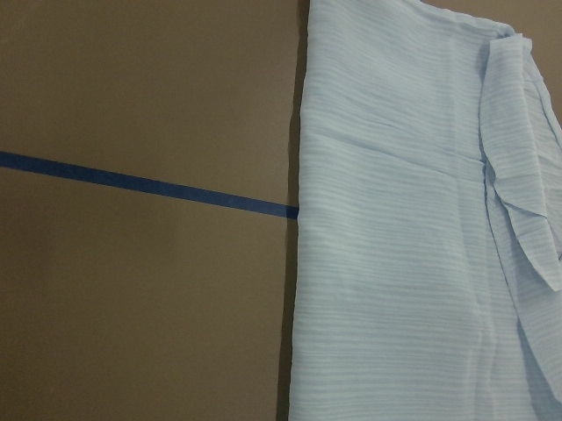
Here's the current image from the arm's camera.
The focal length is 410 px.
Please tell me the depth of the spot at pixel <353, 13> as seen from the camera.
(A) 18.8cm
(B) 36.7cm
B
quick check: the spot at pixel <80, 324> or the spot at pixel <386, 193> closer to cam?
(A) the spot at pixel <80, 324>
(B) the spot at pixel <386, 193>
A
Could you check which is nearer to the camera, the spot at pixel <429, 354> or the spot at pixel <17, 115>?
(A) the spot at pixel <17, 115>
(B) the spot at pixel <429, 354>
A
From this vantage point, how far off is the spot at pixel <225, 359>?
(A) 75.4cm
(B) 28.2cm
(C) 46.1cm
B
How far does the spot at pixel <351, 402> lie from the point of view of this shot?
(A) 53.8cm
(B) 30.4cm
B
